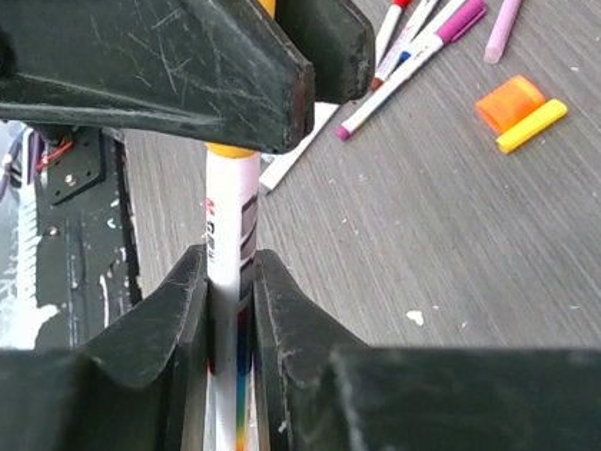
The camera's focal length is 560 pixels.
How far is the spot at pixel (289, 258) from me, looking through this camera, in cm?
approx. 39.7 cm
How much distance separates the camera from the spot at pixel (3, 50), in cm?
approx. 10.6 cm
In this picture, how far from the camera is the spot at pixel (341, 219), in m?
approx. 0.391 m
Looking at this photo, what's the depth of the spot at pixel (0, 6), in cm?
approx. 10.1 cm
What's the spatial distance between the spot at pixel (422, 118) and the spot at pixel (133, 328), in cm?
approx. 34.0 cm
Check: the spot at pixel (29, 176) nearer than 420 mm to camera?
no
